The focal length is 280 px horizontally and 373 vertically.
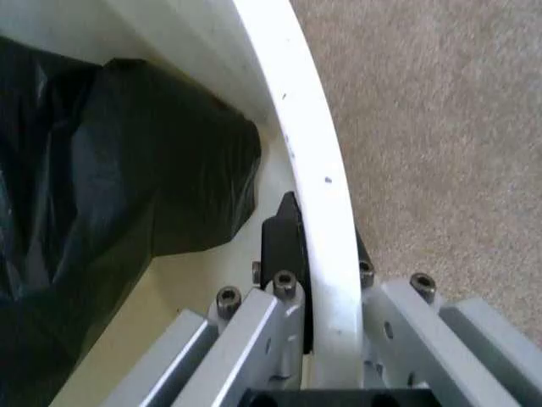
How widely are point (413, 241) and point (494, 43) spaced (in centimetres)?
19.9

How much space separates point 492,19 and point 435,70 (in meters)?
0.07

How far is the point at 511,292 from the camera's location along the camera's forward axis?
0.32 m

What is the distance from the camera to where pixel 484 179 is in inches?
12.81

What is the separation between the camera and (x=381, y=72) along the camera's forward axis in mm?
351

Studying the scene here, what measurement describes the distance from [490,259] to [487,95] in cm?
14.6

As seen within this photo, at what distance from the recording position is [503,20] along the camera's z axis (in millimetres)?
322

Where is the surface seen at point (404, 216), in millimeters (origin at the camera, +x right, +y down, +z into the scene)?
(170, 9, 342)

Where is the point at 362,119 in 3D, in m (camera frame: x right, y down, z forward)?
(0.122, -0.085, 0.354)

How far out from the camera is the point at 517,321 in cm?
31.6

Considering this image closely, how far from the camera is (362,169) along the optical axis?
0.35 m

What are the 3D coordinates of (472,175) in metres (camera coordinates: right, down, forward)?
(0.246, -0.028, 0.328)

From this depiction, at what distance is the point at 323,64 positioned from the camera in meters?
0.37

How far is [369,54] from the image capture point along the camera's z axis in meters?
0.35

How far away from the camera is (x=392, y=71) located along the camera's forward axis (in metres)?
0.35

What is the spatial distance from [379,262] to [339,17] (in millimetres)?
245

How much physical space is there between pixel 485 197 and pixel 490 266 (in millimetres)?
62

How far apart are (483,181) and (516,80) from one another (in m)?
0.10
